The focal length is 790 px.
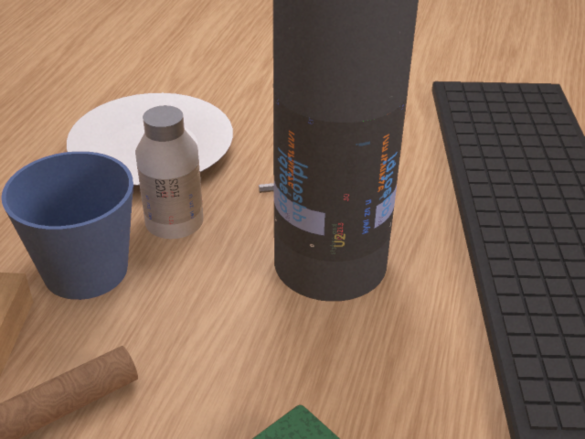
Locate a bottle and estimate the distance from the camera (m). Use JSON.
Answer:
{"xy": [169, 175], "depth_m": 0.593}

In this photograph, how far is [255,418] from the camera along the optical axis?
50.0cm

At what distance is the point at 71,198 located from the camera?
1.973 feet

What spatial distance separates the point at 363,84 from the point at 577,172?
300 mm

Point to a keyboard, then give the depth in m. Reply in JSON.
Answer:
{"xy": [524, 241], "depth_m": 0.609}

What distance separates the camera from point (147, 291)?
0.586 m

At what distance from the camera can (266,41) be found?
35.37 inches

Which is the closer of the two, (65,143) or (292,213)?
(292,213)

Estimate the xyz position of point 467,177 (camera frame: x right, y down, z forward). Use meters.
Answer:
(0.150, -0.036, 0.675)

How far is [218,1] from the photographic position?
0.981 m

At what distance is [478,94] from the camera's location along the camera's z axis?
30.68 inches

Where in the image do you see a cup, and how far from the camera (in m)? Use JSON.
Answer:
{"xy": [72, 200], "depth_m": 0.603}

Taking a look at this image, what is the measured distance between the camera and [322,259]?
0.555 meters

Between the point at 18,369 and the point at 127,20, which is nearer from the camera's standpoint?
the point at 18,369

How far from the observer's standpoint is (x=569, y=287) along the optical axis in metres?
0.570

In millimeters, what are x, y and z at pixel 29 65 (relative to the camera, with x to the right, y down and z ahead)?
(-283, -166, 850)

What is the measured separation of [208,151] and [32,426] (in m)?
0.308

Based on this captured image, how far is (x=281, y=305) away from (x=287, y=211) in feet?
0.246

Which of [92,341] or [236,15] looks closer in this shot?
[92,341]

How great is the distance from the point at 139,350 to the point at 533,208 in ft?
1.088
